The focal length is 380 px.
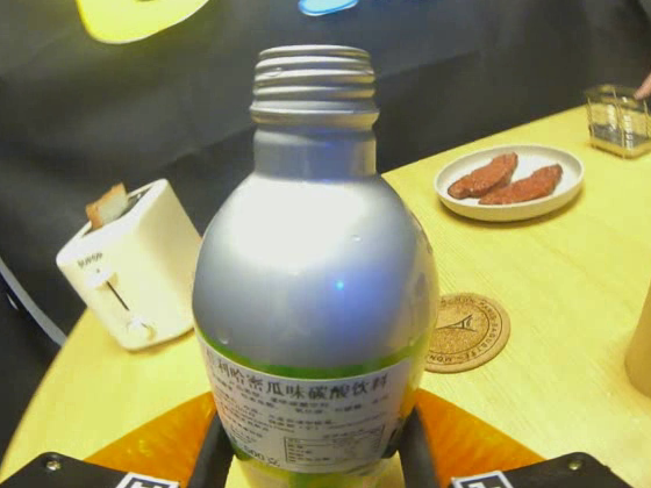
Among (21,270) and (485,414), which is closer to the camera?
(485,414)

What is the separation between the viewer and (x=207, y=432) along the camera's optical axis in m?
0.10

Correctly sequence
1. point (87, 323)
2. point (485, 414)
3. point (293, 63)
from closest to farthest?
point (293, 63) → point (485, 414) → point (87, 323)

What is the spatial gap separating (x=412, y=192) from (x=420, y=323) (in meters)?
0.51

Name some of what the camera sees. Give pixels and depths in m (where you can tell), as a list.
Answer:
- small glass holder (619, 121)
- white plate (510, 202): 0.423 m
- round cork coaster (467, 332): 0.295 m
- silver bottle (314, 272): 0.074 m
- wooden table (586, 411): 0.195 m
- cream toaster (133, 278): 0.355 m

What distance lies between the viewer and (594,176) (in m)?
0.44

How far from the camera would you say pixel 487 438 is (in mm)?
95

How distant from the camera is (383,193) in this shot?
8.6 centimetres

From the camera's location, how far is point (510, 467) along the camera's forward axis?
78mm

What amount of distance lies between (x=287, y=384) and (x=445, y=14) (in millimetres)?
841

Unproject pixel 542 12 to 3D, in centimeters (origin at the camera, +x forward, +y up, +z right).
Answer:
(63.2, 63.3, 52.3)

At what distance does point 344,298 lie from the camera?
0.07m

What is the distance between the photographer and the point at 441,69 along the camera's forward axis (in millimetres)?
682

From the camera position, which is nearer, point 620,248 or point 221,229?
point 221,229

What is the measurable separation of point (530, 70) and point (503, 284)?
70.1 centimetres

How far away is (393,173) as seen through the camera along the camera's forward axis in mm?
652

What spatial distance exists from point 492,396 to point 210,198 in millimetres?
610

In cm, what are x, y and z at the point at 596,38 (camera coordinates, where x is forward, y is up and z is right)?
(67.4, 62.7, 73.4)
